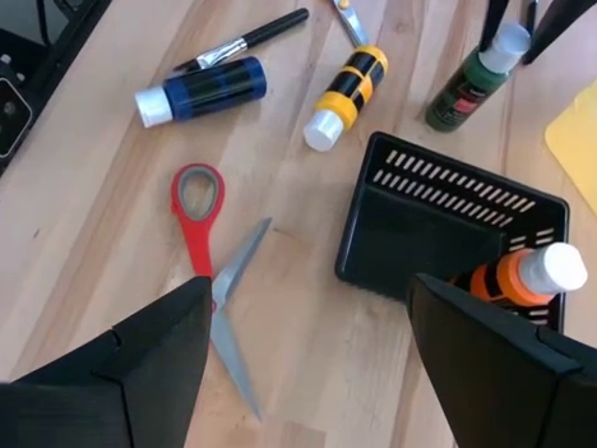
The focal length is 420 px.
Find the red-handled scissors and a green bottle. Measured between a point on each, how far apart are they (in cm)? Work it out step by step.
Red-handled scissors: pixel (197, 222), depth ≈ 29.8 cm
Green bottle: pixel (480, 77), depth ≈ 29.9 cm
Difference across the image ≈ 23.0 cm
Depth difference = 29.9 − 29.8 = 0.1 cm
Distance = √(difference across the image² + depth difference²) = √(23.0² + 0.1²) = 23.0 cm
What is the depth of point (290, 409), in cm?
27.4
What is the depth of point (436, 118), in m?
0.354
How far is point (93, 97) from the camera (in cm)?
32.4
